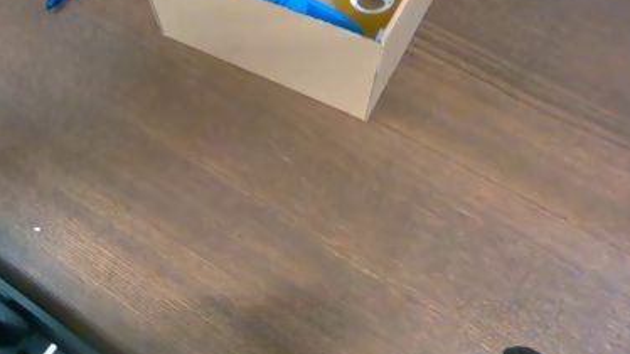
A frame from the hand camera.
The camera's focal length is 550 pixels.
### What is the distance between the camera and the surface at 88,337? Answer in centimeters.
Roughly 37.0 cm.

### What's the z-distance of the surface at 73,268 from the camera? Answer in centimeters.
The surface at 73,268 sits about 38.7 cm away.

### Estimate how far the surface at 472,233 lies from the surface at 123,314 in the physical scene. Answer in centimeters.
Best guess: 25.4 cm.

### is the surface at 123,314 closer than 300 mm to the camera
No

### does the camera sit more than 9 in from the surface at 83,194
Yes

